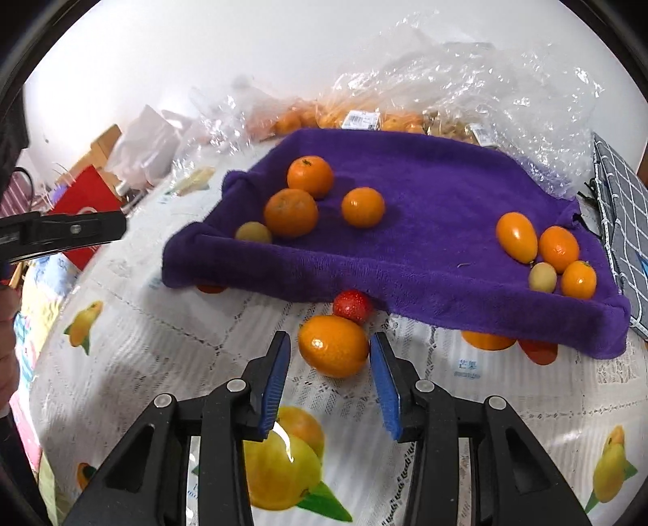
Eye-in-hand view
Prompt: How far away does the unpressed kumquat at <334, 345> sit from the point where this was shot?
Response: 11.2 cm

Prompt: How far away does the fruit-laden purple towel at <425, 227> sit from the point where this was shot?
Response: 18.5 cm

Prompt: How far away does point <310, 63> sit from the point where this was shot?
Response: 32.6 cm

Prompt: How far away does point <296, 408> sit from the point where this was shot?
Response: 11.8 cm

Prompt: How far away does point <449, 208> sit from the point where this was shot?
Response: 19.7 cm

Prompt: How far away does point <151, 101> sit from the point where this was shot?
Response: 43.7 cm

